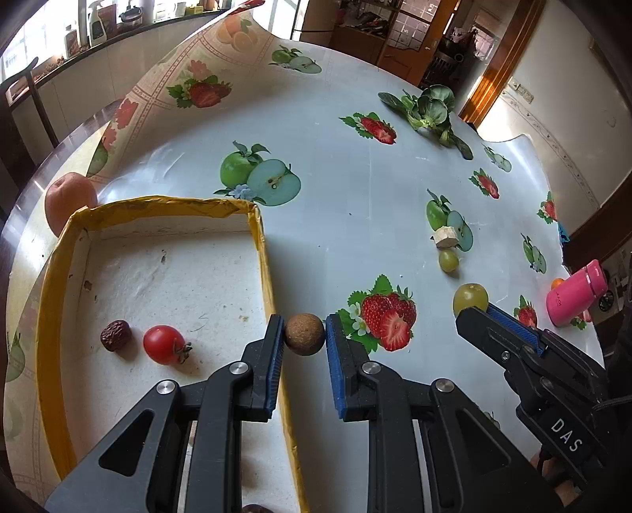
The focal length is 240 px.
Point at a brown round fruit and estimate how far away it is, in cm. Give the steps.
Pixel: (305, 334)
Opposite edges: (305, 313), (305, 356)
Size in pixels = 356 - 313 = 43 px
True size ≈ 2.1 cm
Depth = focal length × true size / size in pixels = 240 × 2.1 / 43 = 11.7 cm
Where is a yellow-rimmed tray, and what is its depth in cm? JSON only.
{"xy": [263, 253], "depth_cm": 17.6}
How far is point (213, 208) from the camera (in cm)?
19.6
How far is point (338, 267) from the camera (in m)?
0.229
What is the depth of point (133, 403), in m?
0.131
